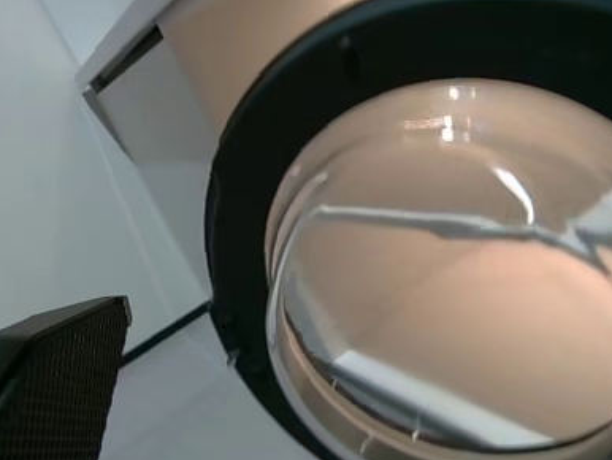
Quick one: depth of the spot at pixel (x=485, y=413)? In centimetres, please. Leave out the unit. 41.3
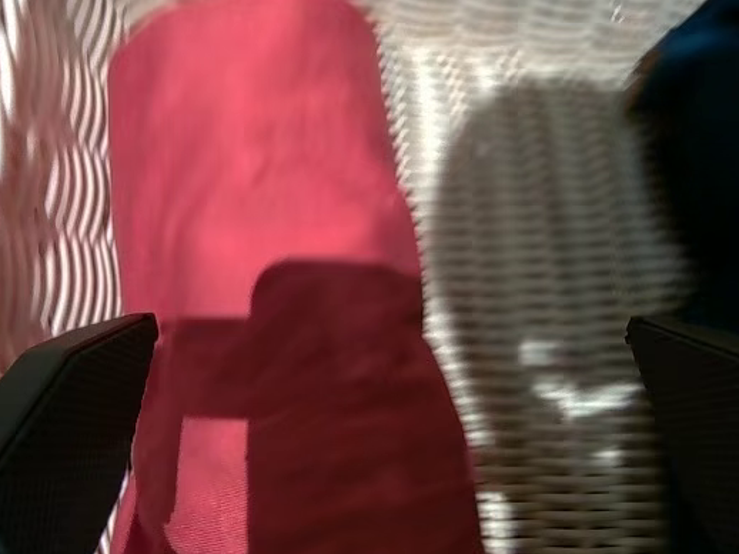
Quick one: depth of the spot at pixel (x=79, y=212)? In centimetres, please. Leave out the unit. 16.9
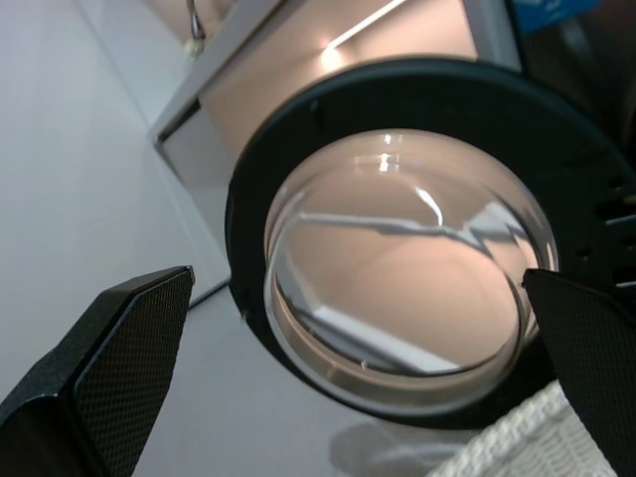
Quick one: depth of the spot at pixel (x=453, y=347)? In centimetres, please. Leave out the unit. 37.6
